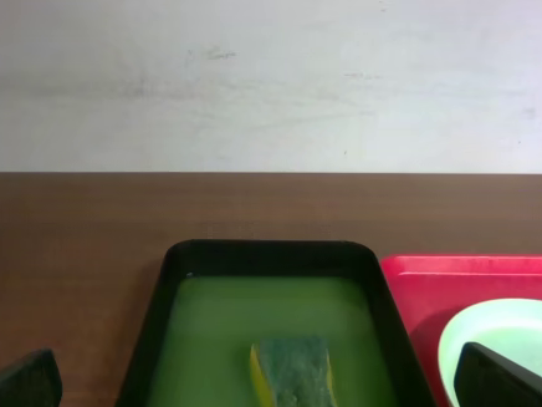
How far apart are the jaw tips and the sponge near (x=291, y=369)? about 18.2cm
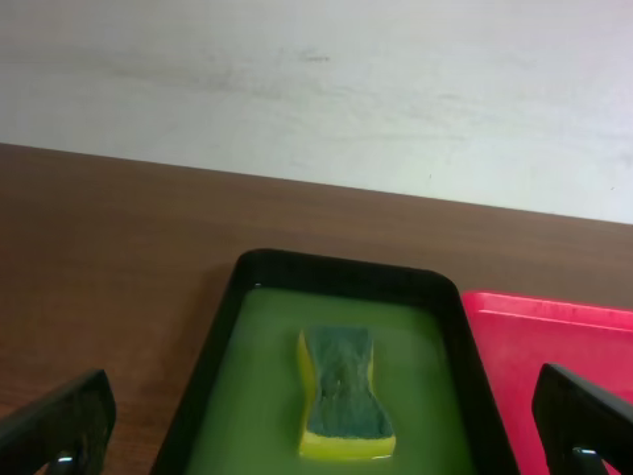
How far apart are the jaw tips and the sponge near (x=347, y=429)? about 17.1cm
